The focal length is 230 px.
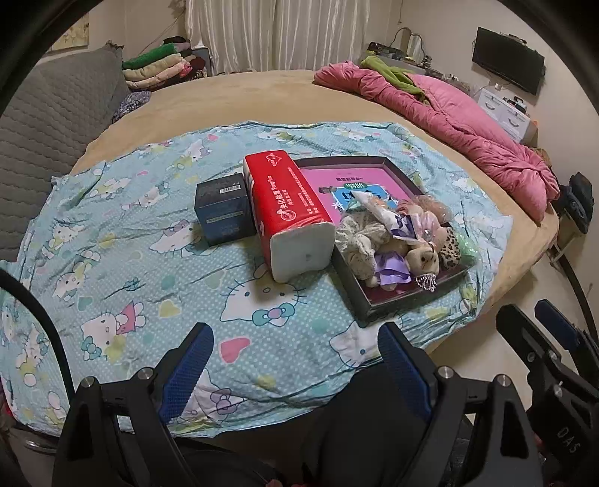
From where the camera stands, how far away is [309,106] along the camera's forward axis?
717mm

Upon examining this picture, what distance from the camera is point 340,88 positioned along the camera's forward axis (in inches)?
36.46

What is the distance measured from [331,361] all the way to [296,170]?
0.246 metres

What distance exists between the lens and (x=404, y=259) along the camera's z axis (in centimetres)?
26.3

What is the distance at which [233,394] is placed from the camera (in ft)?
0.698

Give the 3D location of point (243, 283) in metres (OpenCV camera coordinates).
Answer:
(-0.070, 0.027, 0.290)

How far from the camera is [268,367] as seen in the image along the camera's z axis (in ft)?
0.749

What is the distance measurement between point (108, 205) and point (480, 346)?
4.413 ft

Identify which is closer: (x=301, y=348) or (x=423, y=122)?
(x=301, y=348)

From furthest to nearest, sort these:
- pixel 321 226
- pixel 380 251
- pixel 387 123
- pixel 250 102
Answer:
pixel 250 102
pixel 387 123
pixel 380 251
pixel 321 226

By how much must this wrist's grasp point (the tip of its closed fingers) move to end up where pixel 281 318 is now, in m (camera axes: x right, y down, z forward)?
(-0.018, 0.031, 0.129)

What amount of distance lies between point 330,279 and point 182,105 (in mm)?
1017

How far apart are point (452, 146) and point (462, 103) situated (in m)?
0.406

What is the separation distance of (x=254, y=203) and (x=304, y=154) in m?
0.282

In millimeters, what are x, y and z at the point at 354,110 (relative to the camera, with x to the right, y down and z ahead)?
(223, -593, 739)

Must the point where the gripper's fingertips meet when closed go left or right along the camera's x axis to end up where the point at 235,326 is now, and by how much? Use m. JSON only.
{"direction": "left", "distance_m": 0.071}

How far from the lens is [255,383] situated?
8.62 inches

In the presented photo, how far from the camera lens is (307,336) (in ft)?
0.816

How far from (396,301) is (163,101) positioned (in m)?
1.367

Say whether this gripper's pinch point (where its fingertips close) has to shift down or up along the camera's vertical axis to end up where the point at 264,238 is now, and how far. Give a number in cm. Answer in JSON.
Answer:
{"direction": "up", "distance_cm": 6.1}

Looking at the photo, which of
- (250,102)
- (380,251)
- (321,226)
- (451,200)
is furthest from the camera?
(250,102)

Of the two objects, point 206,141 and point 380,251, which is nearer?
point 380,251

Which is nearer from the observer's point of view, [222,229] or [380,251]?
[380,251]

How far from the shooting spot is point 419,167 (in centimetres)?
49.5

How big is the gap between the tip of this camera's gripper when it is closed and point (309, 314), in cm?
13.8

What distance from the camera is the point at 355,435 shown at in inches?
7.52

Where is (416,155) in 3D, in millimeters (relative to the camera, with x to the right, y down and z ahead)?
(332, -297, 530)
